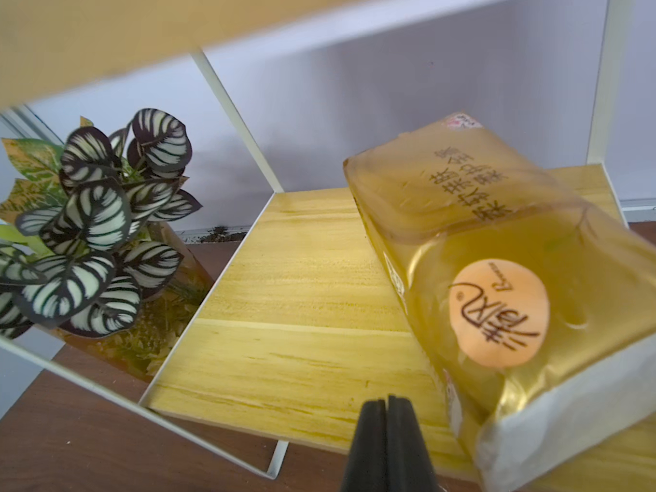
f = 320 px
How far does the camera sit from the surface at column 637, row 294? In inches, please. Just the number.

3.0

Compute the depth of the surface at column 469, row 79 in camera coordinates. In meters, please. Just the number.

0.343

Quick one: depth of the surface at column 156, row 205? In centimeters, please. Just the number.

29.9

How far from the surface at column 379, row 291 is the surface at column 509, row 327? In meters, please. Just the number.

0.124

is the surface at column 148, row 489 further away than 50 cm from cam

No.

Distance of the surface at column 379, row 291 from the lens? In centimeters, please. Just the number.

20.7

